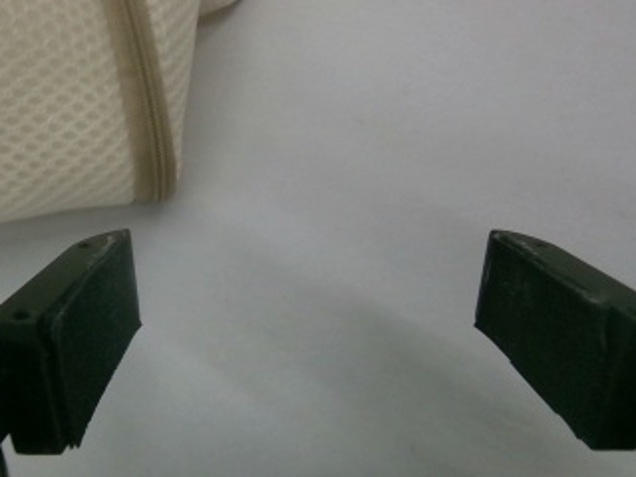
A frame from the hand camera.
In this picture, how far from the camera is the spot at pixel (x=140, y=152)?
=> The depth of the spot at pixel (x=140, y=152) is 13.3 cm.
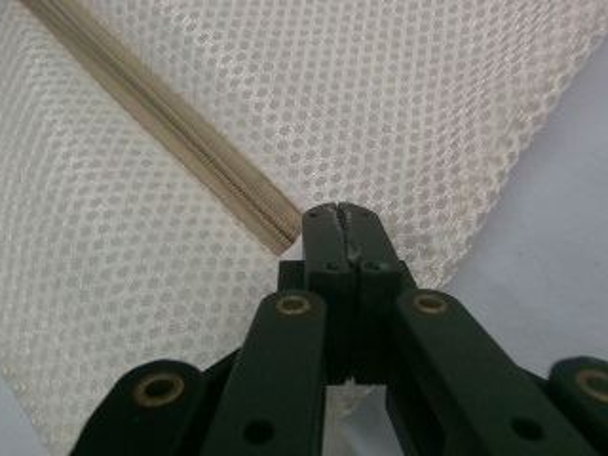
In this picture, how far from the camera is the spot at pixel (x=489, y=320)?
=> The depth of the spot at pixel (x=489, y=320) is 9.9 cm.
